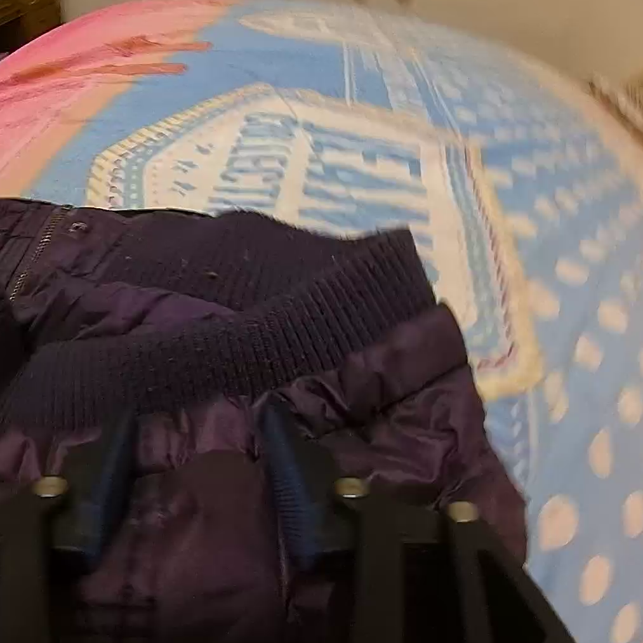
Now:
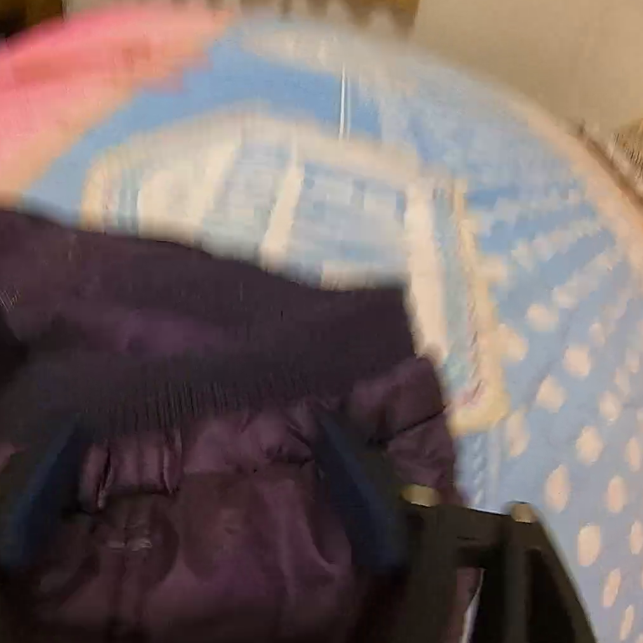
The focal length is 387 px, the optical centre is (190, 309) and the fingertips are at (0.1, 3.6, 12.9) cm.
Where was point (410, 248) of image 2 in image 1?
[427, 208]
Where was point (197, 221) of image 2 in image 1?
[204, 200]
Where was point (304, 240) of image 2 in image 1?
[316, 210]
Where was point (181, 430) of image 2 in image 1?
[188, 409]
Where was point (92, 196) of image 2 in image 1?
[96, 188]
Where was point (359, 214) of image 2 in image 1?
[372, 178]
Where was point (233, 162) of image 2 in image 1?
[238, 139]
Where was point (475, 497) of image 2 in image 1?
[515, 467]
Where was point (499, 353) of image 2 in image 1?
[530, 311]
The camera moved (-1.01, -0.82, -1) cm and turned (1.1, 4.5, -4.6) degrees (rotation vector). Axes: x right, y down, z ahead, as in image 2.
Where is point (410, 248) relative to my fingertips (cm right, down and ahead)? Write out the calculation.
In image 1: (427, 208)
Lens distortion: too large to triangulate
Estimated depth ~ 27.0 cm
Right of the camera ~ 17.5 cm
Down from the camera ~ -4.9 cm
From the fingertips = (right, down, depth) - fingertips = (17.5, -4.9, 27.0) - (0.1, 3.6, 12.9) = (17.4, -8.5, 14.1) cm
Between the fingers? no
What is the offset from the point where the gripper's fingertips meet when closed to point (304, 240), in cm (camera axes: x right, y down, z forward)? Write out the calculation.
In image 1: (316, 210)
Lens distortion: too large to triangulate
Estimated depth ~ 26.8 cm
Right of the camera ~ 8.3 cm
Down from the camera ~ -4.9 cm
From the fingertips = (right, down, depth) - fingertips = (8.3, -4.9, 26.8) - (0.1, 3.6, 12.9) = (8.2, -8.5, 13.9) cm
Between the fingers? no
